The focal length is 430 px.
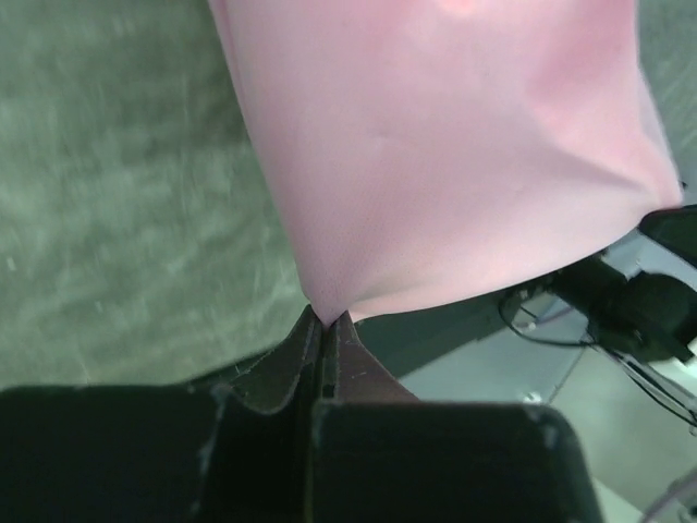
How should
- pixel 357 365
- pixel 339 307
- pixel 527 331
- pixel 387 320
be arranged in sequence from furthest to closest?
pixel 527 331 > pixel 387 320 > pixel 339 307 > pixel 357 365

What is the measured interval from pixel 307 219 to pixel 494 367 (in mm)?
548

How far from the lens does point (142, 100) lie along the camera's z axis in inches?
6.83

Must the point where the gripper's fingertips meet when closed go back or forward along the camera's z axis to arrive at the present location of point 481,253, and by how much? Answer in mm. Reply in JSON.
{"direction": "forward", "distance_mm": 35}

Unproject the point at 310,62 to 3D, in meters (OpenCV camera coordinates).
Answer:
(-0.014, -0.078, 0.164)

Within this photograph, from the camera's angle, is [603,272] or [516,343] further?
[516,343]

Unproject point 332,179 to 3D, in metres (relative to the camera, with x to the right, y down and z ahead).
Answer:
(-0.005, -0.030, 0.153)

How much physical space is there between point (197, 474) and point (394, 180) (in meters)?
0.14

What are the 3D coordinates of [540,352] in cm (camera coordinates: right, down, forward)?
(32.3, 14.7, 70.7)

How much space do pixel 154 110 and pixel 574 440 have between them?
19.3 centimetres

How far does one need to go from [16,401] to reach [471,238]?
167mm

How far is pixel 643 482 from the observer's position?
94.4 cm

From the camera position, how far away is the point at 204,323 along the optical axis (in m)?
0.26

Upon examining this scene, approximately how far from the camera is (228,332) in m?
0.28

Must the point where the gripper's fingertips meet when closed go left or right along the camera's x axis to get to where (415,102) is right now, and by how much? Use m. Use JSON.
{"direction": "right", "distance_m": 0.035}

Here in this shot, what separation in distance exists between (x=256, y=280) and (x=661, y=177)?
24.2cm

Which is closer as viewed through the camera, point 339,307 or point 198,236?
point 339,307

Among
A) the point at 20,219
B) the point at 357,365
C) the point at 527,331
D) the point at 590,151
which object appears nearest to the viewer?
the point at 357,365

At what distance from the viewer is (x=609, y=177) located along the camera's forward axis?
8.45 inches

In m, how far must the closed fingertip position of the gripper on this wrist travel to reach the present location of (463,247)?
0.07

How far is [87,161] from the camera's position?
6.89 inches

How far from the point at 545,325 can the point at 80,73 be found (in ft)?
2.02

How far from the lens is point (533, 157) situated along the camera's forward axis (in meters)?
0.20

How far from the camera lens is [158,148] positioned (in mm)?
188

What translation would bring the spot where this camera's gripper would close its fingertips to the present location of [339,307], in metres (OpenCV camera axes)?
(0.003, -0.003, -0.006)

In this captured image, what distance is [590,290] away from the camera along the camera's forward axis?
1.515 feet
